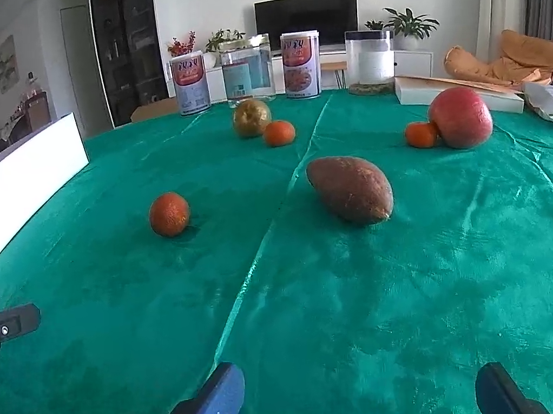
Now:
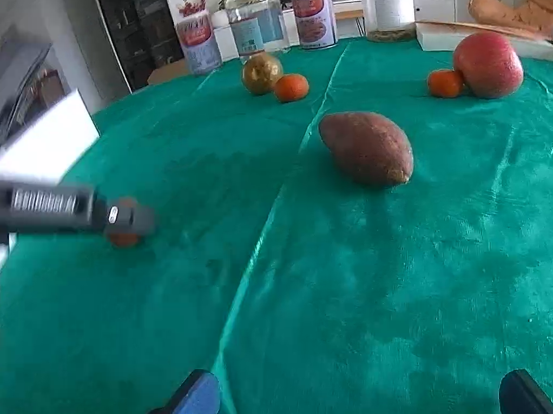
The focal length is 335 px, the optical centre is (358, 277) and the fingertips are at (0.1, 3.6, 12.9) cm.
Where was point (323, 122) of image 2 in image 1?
[311, 165]
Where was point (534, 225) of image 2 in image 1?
[500, 256]
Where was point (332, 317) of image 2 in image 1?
[321, 333]
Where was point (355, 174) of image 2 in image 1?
[341, 212]
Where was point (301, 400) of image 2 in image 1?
[294, 404]
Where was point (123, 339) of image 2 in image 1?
[117, 349]
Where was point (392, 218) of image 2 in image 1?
[373, 251]
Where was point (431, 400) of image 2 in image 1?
[414, 402]
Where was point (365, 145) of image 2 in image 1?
[352, 185]
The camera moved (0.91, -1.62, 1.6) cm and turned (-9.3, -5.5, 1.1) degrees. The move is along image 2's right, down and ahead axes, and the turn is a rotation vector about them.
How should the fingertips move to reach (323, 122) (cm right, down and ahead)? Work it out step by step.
In image 1: (311, 165)
Lens distortion: too large to triangulate
Depth by eye ≈ 20.0 cm
Right of the camera ≈ -2.2 cm
Down from the camera ≈ -10.0 cm
Offset = (right, down, depth) − fingertips = (-2.2, -10.0, 20.0) − (0.1, 3.6, 12.9) = (-2.3, -13.6, 7.1) cm
Between the fingers? no
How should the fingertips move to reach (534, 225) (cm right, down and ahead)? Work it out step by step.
In image 1: (500, 256)
Lens distortion: too large to triangulate
Depth by eye ≈ 16.0 cm
Right of the camera ≈ 9.5 cm
Down from the camera ≈ -2.8 cm
Offset = (right, down, depth) − fingertips = (9.5, -2.8, 16.0) − (0.1, 3.6, 12.9) = (9.4, -6.4, 3.1) cm
Between the fingers? no
